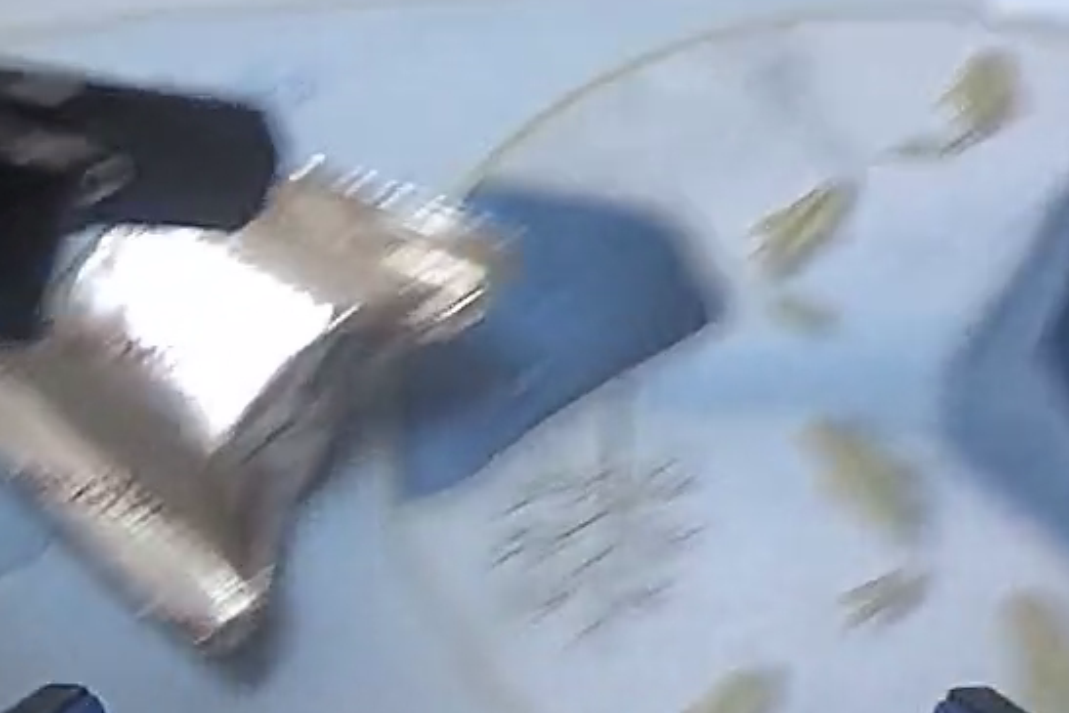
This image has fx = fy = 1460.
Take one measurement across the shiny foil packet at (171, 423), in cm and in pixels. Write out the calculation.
True size ≈ 9.5 cm
Edge pixels: (80, 557), (340, 176)
Apparent size = √((340 − 80)² + (557 − 176)²) = 461 px
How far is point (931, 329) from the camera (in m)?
0.313
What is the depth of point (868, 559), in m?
0.277
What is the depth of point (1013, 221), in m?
0.332
